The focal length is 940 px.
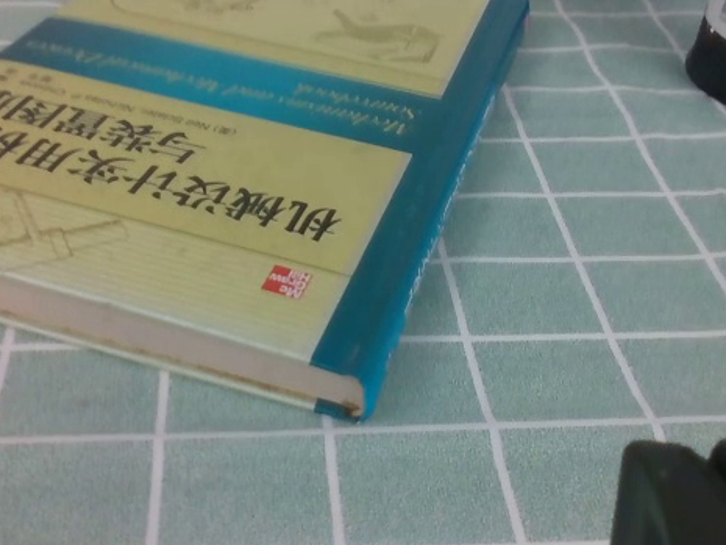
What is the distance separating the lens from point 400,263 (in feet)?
1.04

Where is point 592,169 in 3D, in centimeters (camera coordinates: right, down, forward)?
(9.9, -4.4, 41.5)

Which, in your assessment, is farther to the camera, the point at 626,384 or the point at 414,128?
the point at 414,128

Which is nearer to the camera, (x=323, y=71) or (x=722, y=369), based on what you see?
(x=722, y=369)

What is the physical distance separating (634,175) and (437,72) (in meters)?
0.10

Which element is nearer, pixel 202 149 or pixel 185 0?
pixel 202 149

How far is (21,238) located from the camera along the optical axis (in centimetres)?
31.2

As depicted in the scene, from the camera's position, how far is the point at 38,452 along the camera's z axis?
27.2cm

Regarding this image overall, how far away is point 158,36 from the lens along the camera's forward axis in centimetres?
42.8

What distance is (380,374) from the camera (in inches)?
11.36

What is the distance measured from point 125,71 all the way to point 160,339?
15.4 centimetres

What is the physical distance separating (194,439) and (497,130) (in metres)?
0.22

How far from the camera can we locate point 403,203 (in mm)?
344

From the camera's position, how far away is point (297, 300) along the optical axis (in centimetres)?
29.9

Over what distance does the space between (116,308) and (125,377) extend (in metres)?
0.02

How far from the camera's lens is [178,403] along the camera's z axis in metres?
0.29

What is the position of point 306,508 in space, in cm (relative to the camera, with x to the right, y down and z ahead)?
(-1.6, 6.7, 26.4)

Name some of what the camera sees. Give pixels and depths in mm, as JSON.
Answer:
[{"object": "green book", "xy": [236, 144], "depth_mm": 365}]
